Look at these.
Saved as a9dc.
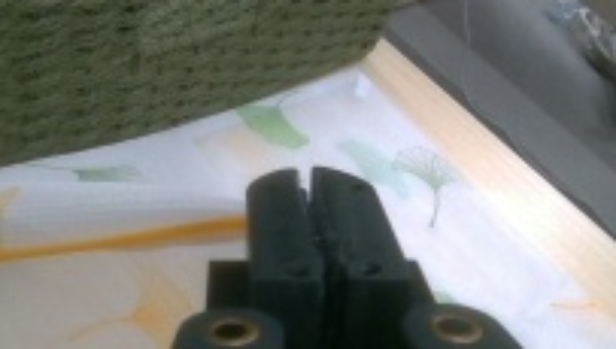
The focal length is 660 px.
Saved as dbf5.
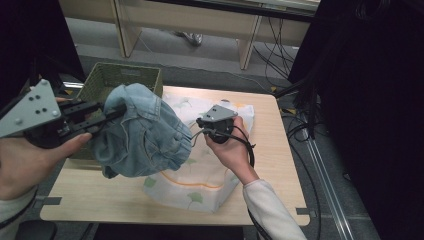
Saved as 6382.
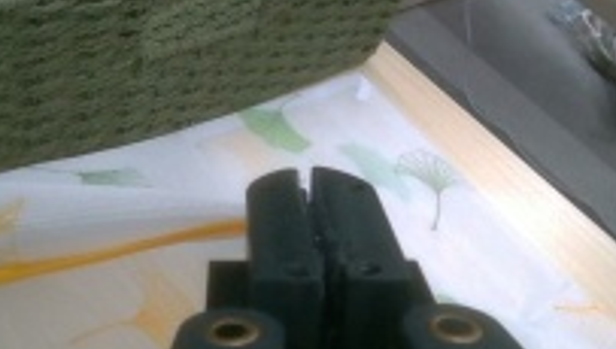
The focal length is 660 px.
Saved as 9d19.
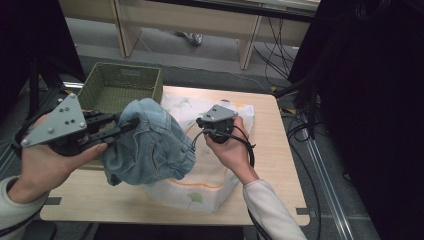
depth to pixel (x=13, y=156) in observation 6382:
29.3 centimetres
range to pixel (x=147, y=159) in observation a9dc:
35.6 centimetres
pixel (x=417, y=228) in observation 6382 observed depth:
40.1 centimetres
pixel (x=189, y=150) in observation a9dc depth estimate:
37.2 centimetres
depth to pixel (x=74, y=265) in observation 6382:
30.4 centimetres
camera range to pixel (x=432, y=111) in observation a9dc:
48.4 centimetres
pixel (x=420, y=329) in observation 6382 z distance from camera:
7.3 centimetres
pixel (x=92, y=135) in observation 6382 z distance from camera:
32.5 centimetres
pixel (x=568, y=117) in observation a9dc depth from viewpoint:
178.2 centimetres
